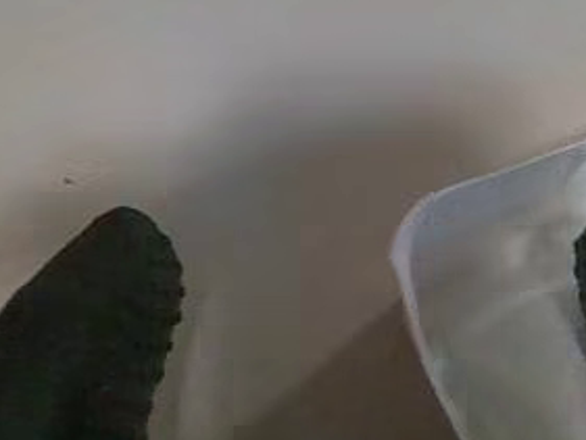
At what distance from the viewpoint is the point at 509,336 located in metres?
0.105

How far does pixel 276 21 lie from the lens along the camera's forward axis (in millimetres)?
138

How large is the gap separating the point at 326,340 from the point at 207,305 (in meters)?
0.017

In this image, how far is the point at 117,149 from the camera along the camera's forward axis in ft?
0.421

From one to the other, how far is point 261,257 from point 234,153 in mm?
18

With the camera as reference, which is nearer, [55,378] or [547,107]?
[55,378]

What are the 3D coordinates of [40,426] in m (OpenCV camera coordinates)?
(-0.020, 0.016, 0.066)

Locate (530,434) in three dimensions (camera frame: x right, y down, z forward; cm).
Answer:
(2.7, 2.5, 9.7)

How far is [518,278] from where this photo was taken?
0.111 metres

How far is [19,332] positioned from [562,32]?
0.342 ft

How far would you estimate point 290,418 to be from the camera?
10.8 centimetres

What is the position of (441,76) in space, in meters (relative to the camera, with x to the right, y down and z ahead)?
(0.024, -0.023, 0.134)

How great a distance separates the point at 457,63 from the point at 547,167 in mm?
28

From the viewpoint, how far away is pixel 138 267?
0.087m

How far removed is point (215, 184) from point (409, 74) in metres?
0.036

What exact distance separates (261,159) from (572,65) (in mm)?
54

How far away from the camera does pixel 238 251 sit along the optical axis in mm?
120

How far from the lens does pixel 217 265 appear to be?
119mm

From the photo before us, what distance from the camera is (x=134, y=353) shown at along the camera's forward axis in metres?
0.084
